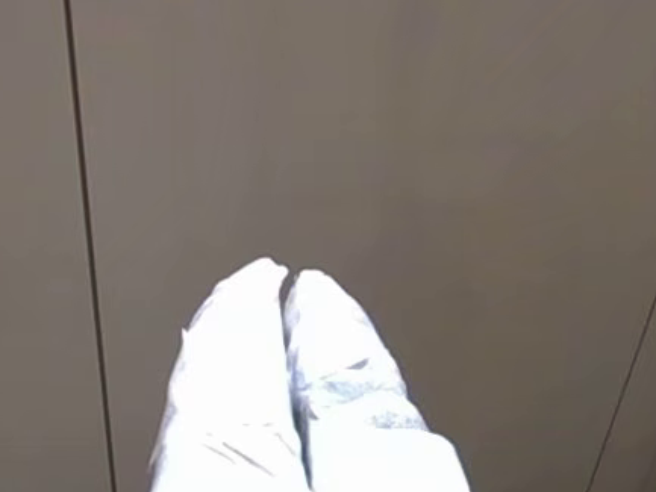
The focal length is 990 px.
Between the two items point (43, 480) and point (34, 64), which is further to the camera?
point (43, 480)

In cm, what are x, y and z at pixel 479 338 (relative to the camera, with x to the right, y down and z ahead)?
(11.9, 7.6, 85.2)

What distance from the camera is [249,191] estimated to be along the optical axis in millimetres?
764

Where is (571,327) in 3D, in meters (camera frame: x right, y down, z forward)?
(0.191, 0.067, 0.849)

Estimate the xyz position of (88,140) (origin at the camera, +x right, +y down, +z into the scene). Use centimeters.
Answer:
(-18.0, -7.9, 73.1)

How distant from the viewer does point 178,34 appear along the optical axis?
2.272 ft

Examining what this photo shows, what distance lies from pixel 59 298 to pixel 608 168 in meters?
0.434

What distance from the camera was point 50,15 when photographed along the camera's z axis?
0.679 meters

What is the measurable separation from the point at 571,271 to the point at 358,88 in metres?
0.233

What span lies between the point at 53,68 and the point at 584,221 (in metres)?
0.407

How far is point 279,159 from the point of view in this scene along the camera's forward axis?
2.461 ft

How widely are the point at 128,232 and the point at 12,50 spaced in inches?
6.47

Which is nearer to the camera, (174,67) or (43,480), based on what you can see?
(174,67)

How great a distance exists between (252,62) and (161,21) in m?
0.068

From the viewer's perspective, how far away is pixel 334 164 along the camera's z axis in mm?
754

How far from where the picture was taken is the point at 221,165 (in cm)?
74.9

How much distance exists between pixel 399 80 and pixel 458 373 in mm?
275

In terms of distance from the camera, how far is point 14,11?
0.674 m

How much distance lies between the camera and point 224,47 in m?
0.699

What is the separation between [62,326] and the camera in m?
0.826

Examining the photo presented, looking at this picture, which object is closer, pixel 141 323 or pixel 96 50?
pixel 96 50
